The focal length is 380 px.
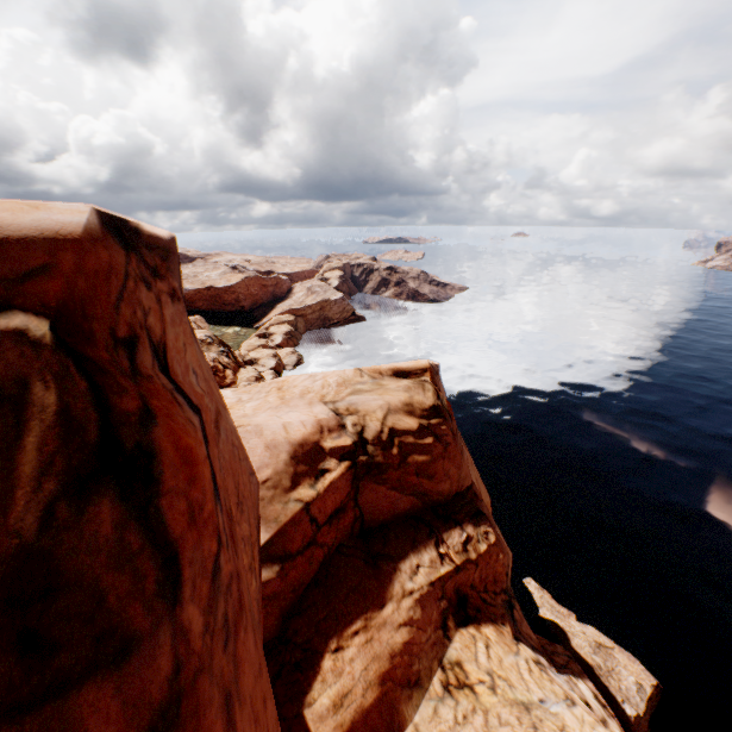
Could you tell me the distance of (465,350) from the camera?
256 ft

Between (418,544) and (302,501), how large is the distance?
5357 millimetres

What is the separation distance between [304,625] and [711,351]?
9592cm

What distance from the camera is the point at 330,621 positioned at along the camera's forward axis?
1210cm

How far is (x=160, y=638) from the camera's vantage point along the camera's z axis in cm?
236

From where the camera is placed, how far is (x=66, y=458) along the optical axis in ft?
7.63

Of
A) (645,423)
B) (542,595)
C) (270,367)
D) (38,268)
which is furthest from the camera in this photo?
(270,367)

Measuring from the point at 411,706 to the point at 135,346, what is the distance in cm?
1372

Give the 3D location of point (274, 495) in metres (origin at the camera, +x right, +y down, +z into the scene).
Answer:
(-3.17, 4.51, 13.22)

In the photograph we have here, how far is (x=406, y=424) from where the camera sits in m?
18.2

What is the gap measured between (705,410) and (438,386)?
54924mm

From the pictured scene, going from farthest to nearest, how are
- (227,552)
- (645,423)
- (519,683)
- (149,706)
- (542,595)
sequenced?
(645,423) > (542,595) > (519,683) > (227,552) > (149,706)

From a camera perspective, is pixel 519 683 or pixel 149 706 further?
pixel 519 683

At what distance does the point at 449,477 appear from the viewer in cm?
1803

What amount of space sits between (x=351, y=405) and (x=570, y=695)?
43.5 ft

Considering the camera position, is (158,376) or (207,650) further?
(158,376)

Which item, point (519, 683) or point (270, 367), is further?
point (270, 367)

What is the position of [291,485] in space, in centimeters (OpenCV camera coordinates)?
(-270, 430, 1374)

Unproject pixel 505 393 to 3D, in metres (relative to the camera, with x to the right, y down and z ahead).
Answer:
(22.19, 4.45, 60.65)

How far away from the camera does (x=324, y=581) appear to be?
12929mm

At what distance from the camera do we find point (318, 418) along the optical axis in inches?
661

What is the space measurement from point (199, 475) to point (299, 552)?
10.3m

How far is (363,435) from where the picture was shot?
1665 centimetres
